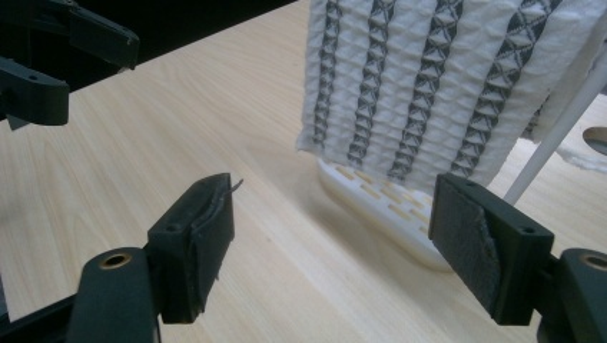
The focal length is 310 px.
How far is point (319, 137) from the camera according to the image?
246 millimetres

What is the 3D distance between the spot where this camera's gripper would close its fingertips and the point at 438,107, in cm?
10.3

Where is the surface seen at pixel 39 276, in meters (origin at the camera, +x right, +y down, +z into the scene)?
(-0.224, 0.089, 0.262)

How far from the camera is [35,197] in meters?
0.321

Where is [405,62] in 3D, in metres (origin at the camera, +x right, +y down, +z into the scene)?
(0.057, -0.060, 0.171)

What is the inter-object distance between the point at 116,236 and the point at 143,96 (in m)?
0.226

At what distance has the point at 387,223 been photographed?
0.824 ft

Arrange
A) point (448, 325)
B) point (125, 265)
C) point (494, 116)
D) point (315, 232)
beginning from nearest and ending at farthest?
point (125, 265)
point (494, 116)
point (448, 325)
point (315, 232)

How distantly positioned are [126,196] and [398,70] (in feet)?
0.925

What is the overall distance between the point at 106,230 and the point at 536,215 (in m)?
0.384

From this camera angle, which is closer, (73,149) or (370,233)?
(370,233)

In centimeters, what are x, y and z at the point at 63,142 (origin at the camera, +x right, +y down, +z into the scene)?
(-29.2, -3.6, 37.6)

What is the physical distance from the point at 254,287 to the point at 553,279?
0.211m

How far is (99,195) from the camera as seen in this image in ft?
1.039

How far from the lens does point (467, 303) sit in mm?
223

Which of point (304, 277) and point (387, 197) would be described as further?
point (387, 197)

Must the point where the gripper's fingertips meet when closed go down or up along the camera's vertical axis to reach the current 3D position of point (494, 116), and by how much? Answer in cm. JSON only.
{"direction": "up", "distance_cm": 3.5}

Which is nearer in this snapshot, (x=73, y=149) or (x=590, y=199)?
(x=590, y=199)

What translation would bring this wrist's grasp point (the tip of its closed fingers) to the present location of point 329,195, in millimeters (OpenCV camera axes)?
(17, 16, 184)

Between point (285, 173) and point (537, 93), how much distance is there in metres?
0.221

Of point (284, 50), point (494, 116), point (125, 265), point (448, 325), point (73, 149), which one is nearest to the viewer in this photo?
point (125, 265)

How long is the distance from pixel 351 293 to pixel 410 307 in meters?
0.043

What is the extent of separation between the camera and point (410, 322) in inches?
8.58

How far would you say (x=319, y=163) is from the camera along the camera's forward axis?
0.290 metres

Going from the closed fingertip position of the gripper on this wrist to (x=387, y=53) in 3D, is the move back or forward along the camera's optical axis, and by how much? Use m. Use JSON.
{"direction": "forward", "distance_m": 0.064}

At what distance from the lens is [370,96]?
20.1 cm

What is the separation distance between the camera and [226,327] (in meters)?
0.224
